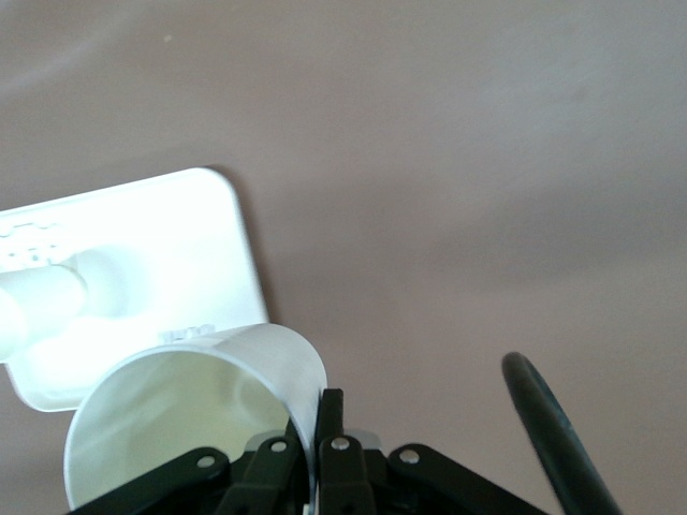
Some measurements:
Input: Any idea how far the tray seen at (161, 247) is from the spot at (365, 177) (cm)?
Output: 20.4 cm
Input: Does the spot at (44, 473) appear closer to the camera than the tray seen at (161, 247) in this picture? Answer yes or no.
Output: No
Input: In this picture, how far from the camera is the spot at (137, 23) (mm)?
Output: 346 mm
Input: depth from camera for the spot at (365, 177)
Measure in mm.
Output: 347 mm
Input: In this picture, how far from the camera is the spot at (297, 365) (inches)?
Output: 6.1 in
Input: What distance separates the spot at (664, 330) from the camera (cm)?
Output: 33.8 cm
